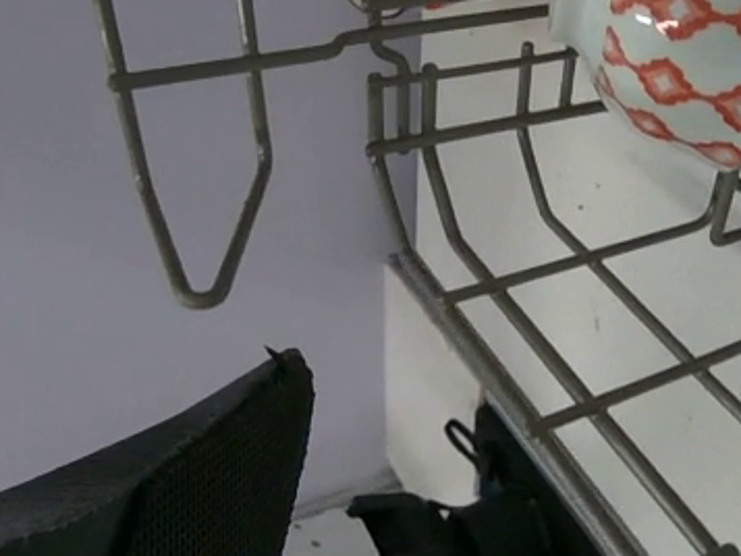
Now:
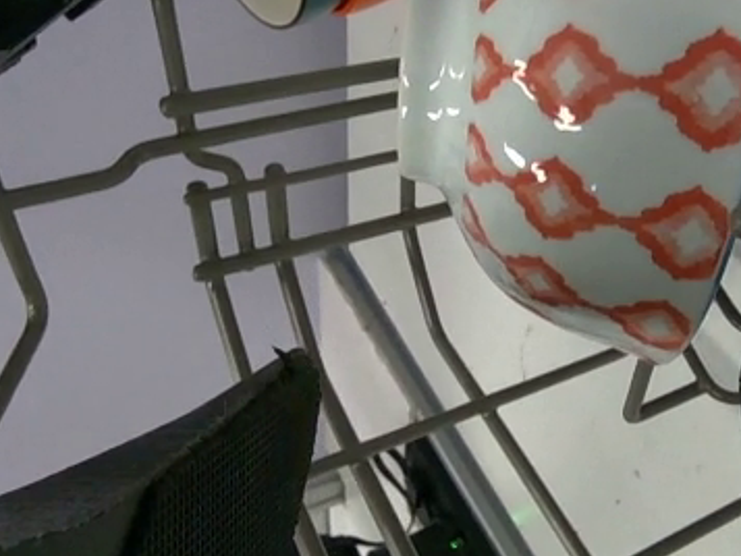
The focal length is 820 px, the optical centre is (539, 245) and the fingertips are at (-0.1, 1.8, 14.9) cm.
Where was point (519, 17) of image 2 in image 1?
out of view
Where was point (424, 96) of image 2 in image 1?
out of view
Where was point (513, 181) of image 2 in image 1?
[650, 0]
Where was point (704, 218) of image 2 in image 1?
out of view
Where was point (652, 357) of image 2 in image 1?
out of view
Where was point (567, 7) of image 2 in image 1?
out of view
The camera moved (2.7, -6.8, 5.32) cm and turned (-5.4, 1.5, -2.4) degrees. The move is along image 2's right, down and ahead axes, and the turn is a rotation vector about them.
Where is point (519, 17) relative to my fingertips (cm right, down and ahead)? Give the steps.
Same point in image 1: out of view, so can't triangulate
Depth by eye ≈ 13.4 cm
Right of the camera = (x - centre x) · depth / focal length = (519 - 539) · 13.4 / 820 = -0.3 cm
Down from the camera = (y - centre y) · depth / focal length = (17 - 245) · 13.4 / 820 = -3.7 cm
Offset = (right, down, depth) - fingertips = (-0.3, -3.7, 13.4) - (-0.1, 1.8, 14.9) = (-0.2, -5.5, -1.5) cm
Would the fingertips close on that exact spot? no
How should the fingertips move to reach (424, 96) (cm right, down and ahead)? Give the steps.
Same point in image 1: out of view, so can't triangulate
Depth by eye ≈ 15.3 cm
Right of the camera = (x - centre x) · depth / focal length = (424 - 539) · 15.3 / 820 = -2.1 cm
Down from the camera = (y - centre y) · depth / focal length = (96 - 245) · 15.3 / 820 = -2.8 cm
Offset = (right, down, depth) - fingertips = (-2.1, -2.8, 15.3) - (-0.1, 1.8, 14.9) = (-2.0, -4.6, 0.4) cm
Would the fingertips close on that exact spot? no
